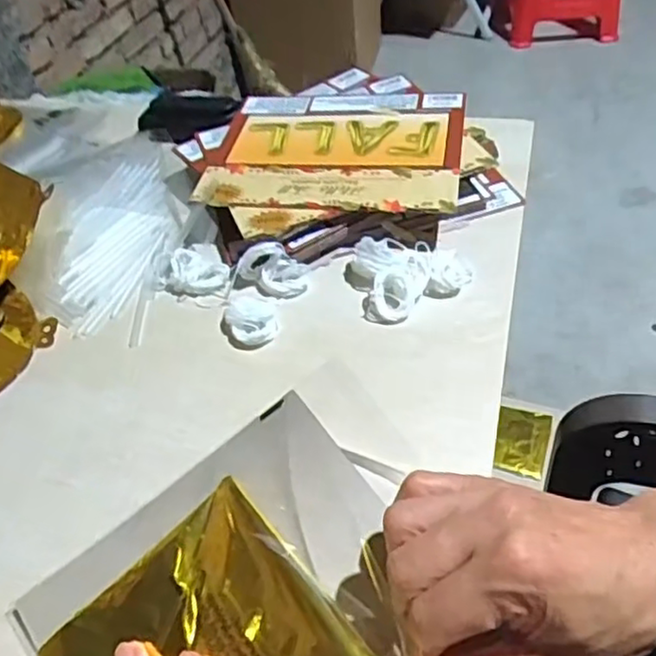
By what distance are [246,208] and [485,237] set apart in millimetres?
171

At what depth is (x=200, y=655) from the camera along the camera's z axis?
279 millimetres

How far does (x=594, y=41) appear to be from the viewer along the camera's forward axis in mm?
2203

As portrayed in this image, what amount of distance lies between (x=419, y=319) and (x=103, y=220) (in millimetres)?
249

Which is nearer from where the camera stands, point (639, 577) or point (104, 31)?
point (639, 577)

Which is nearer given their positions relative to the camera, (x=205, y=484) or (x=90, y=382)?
(x=205, y=484)

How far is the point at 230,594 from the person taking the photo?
0.290m

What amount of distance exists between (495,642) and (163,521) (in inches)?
6.36

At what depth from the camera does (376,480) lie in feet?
1.100

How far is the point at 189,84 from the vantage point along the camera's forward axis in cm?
133.2

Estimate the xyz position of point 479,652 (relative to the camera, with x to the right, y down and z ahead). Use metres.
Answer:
(0.057, 0.122, 0.248)

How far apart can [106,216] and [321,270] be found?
172 mm

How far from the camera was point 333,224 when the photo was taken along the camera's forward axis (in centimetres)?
45.6

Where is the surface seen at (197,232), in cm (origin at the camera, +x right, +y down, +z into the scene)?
(-9.8, -7.2, 49.7)

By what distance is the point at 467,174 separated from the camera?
0.477 metres

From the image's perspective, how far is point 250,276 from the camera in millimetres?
449

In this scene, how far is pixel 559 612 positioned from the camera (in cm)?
23.1

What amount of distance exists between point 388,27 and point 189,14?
0.780m

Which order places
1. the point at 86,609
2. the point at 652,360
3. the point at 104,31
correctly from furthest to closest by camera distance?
the point at 104,31, the point at 652,360, the point at 86,609

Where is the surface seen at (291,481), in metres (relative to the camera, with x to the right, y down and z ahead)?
(-0.018, 0.076, 0.328)

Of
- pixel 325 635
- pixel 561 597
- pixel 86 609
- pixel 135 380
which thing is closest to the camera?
pixel 561 597

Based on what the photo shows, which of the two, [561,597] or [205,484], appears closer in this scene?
[561,597]

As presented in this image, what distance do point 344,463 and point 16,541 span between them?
172 mm
